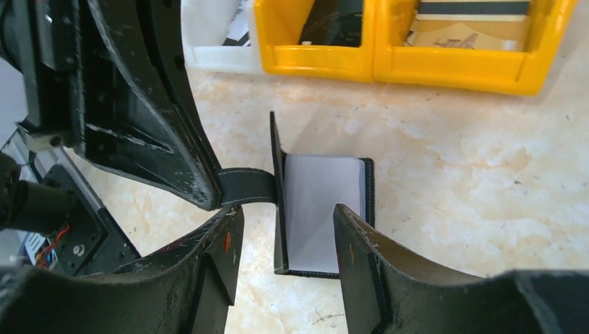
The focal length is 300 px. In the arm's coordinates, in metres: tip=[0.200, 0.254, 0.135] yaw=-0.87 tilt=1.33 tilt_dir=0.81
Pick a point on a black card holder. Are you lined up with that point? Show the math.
Black card holder: pixel (330, 275)
Going straight down, the gripper lands at: (348, 251)
Error right in the image ≈ -0.016 m
Error up in the image ≈ -0.019 m
Image right, in the arm's axes = (cos(yaw), sin(yaw)) = (cos(-0.87), sin(-0.87)) = (0.645, -0.764)
Image up, in the arm's axes = (-sin(yaw), cos(yaw)) = (0.764, 0.645)
Move = error right × image right + error up × image up = -0.016 × (0.645, -0.764) + (-0.019) × (0.764, 0.645) = (-0.025, 0.000) m
Goal = tip + move = (0.200, 0.254) + (-0.025, 0.000) = (0.175, 0.254) m
Length of the move = √((-0.025)² + 0.000²) = 0.025 m
Lined up (within 0.02 m)? 0.025 ≥ 0.02, so no
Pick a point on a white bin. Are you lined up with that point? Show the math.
White bin: pixel (207, 14)
Going straight down, the gripper lands at: (348, 251)
Error right in the image ≈ -0.143 m
Error up in the image ≈ 0.292 m
Image right, in the arm's axes = (cos(yaw), sin(yaw)) = (cos(-0.87), sin(-0.87)) = (0.645, -0.764)
Image up, in the arm's axes = (-sin(yaw), cos(yaw)) = (0.764, 0.645)
Move = error right × image right + error up × image up = -0.143 × (0.645, -0.764) + 0.292 × (0.764, 0.645) = (0.131, 0.298) m
Goal = tip + move = (0.200, 0.254) + (0.131, 0.298) = (0.331, 0.552) m
Length of the move = √(0.131² + 0.298²) = 0.326 m
Lined up (within 0.02 m)? 0.326 ≥ 0.02, so no
